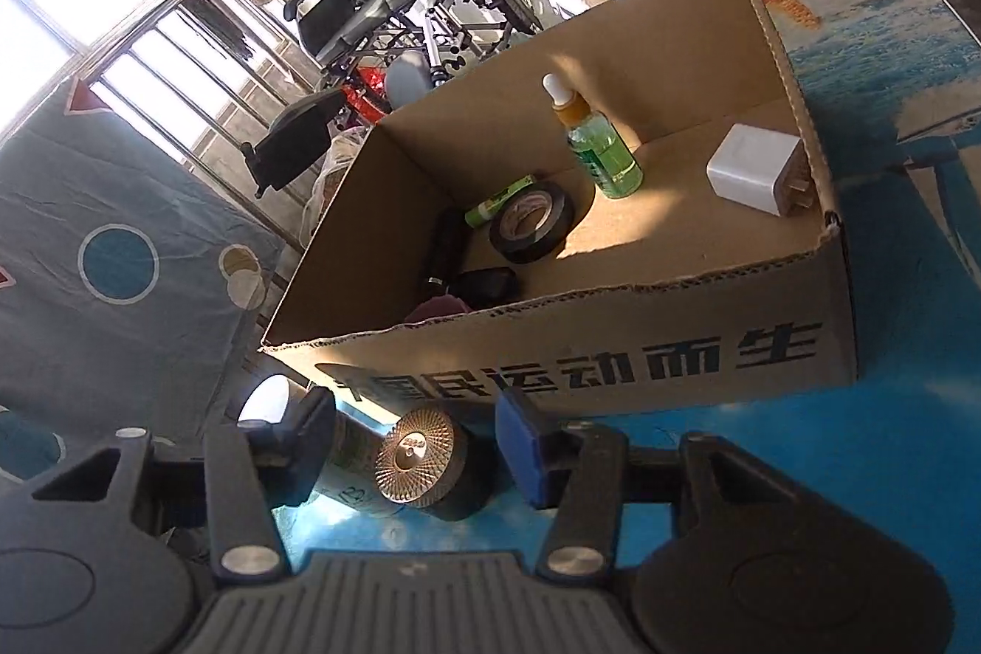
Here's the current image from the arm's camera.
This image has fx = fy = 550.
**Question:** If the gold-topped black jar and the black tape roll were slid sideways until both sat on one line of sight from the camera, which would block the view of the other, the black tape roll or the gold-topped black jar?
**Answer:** the gold-topped black jar

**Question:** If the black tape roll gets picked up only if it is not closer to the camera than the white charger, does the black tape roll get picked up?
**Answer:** yes

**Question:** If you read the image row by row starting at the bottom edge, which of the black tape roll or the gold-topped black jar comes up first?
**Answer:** the gold-topped black jar

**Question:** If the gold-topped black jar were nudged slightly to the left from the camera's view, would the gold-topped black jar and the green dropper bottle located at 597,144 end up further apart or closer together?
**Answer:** further apart

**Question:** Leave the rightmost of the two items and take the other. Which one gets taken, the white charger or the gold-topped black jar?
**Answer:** the gold-topped black jar

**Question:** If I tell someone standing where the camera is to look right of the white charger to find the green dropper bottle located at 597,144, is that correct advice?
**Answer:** no

